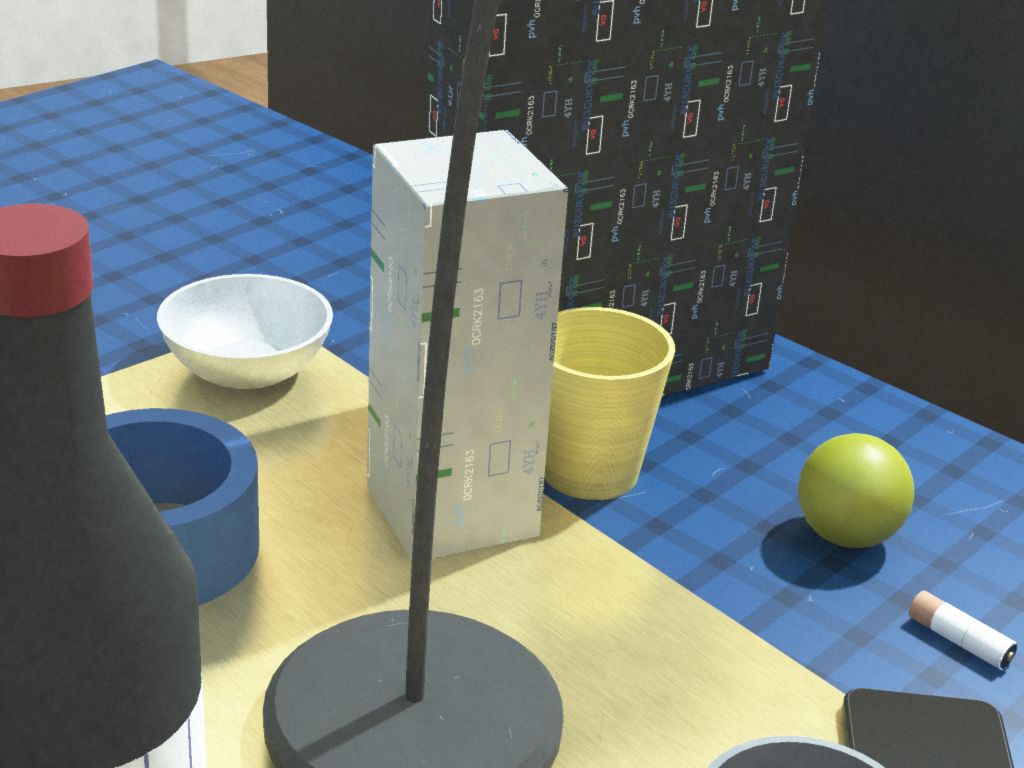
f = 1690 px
I'm trying to tell which is farther from the camera, the bowl @ <245, 328> or the box @ <482, 343>. bowl
Using depth, how far is the bowl @ <245, 328> from the box @ <482, 343>, in metres? Leave out the unit. 0.258
Estimate the distance from the camera to the spot at <419, 543>. Measure in metres. Leave out the unit. 0.659
Depth to the battery @ <963, 630>, please. Measure in metres. Leave out the unit. 0.777
what is distance of the spot at <965, 125> to the camera
Measure in metres. Leave out the unit. 1.038
The spot at <806, 189> closer than the ball @ <856, 490>? Reply YES or NO. NO.
